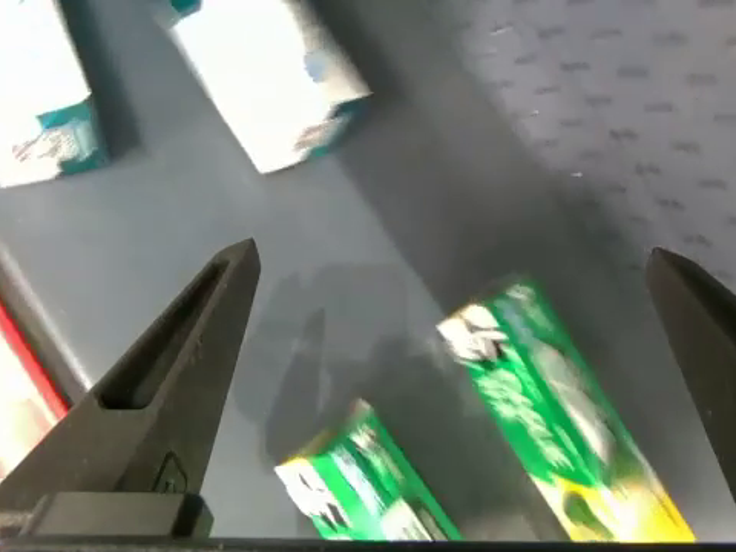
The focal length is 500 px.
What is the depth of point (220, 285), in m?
0.101
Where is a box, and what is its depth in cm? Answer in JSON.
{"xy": [584, 465], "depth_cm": 22.9}
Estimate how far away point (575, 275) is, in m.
0.324
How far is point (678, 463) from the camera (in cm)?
31.1
